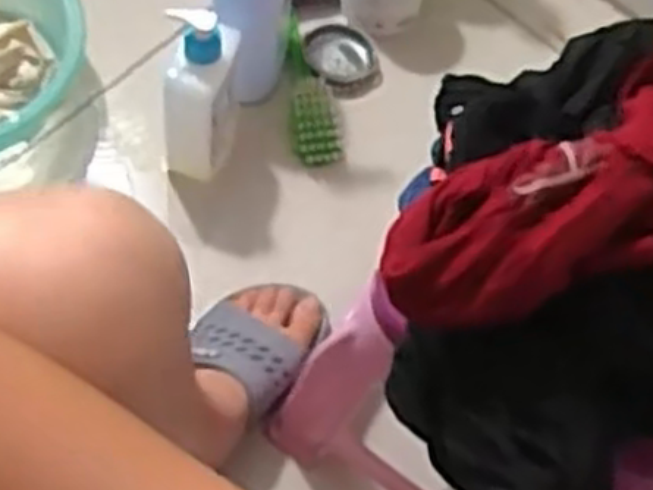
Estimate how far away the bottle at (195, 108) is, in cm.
96.7
